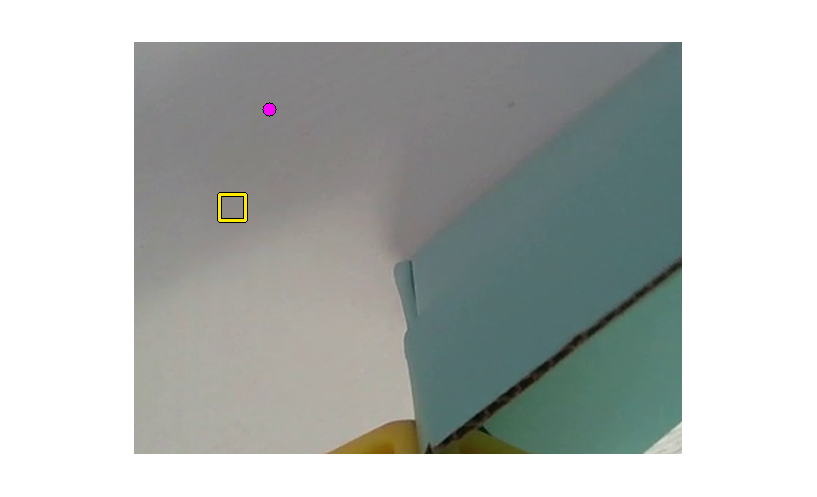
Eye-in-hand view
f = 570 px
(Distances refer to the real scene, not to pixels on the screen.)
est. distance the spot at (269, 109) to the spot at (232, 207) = 38 millimetres
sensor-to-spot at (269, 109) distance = 207 millimetres
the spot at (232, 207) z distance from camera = 211 millimetres
